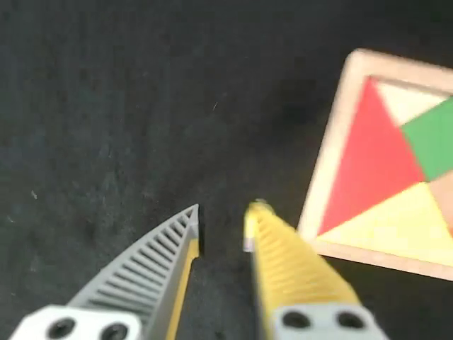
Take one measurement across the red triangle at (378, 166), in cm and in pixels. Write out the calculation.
True size: about 4.8 cm
Opposite edges: (343, 155), (422, 180)
Apparent size = sqrt((422 - 343)^2 + (180 - 155)^2) = 83 px
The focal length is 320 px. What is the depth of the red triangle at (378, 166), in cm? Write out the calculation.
Depth = focal length * true size / apparent size = 320 * 4.8 / 83 = 18.5 cm
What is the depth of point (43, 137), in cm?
18.1
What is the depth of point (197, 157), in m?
0.18
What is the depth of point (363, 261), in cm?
20.0
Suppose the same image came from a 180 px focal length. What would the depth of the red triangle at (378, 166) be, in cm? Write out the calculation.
Depth = focal length * true size / apparent size = 180 * 4.8 / 83 = 10.4 cm
